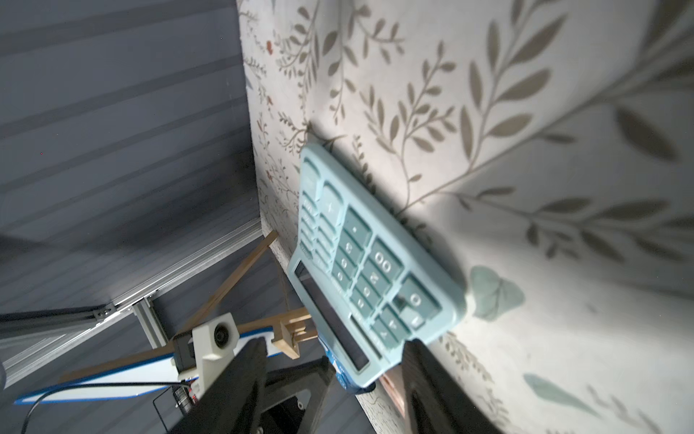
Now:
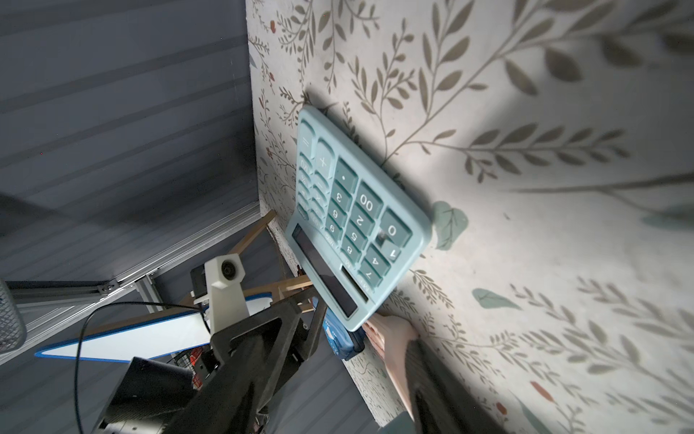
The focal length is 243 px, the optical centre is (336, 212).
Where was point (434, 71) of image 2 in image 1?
[485, 111]
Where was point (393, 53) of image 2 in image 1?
[423, 85]
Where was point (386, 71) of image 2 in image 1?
[412, 105]
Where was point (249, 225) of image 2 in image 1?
[251, 242]
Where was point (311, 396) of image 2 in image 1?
[316, 423]
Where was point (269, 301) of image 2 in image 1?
[271, 336]
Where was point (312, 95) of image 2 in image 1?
[315, 124]
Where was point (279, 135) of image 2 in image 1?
[279, 160]
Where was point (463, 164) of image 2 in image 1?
[523, 231]
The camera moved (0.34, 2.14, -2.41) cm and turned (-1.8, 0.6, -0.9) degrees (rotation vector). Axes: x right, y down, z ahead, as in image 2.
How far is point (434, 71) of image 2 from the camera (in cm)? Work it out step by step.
In image 1: (485, 111)
Lens distortion: small, but non-square pixels can throw off triangulation
Depth by eye ≈ 8.7 cm
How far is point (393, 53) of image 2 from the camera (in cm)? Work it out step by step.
In image 1: (423, 85)
Lens distortion: small, but non-square pixels can throw off triangulation
Depth by eye ≈ 9.7 cm
